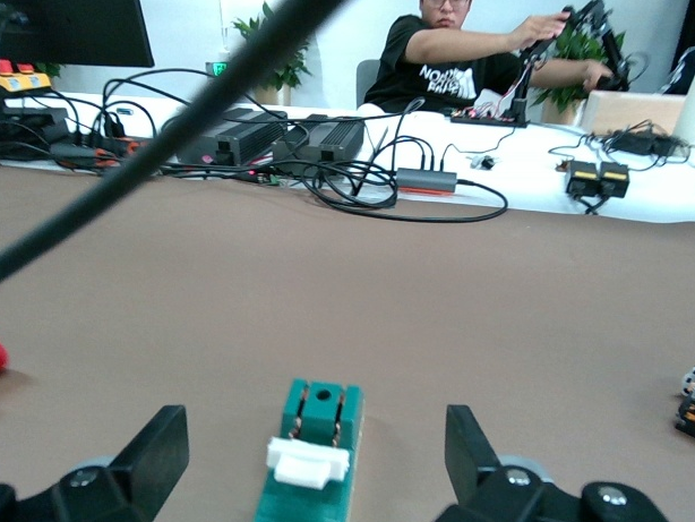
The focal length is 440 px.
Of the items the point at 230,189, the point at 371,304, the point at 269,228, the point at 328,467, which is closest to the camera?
the point at 328,467

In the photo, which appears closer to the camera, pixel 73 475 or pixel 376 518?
pixel 73 475

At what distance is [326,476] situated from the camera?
0.662 feet

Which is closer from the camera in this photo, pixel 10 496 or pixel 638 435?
pixel 10 496

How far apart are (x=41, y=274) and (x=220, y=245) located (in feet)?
0.589

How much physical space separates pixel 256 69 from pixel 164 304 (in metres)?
0.361

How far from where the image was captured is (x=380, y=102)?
154.3 cm

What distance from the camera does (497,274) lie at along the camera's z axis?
469 mm

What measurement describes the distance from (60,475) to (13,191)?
21.57 inches

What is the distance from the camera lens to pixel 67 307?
0.399 meters

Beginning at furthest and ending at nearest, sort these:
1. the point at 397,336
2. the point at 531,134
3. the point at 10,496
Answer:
the point at 531,134, the point at 397,336, the point at 10,496

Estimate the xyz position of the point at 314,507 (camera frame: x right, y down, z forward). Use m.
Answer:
(-0.016, 0.120, 0.209)

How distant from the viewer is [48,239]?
15.5 centimetres

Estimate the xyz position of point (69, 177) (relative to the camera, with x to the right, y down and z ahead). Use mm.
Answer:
(-440, -133, 697)

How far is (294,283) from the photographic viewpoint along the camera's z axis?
0.444 m

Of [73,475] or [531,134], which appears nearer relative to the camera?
[73,475]

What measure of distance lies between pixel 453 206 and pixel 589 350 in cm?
31.1

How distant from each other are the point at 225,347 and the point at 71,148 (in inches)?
23.86

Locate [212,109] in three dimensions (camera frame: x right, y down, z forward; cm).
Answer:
(-3.1, -3.4, 10.0)

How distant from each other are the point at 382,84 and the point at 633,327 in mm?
1342

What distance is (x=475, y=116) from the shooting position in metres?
1.198

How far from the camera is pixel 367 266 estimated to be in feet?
1.565

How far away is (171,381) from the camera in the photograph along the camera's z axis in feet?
1.062
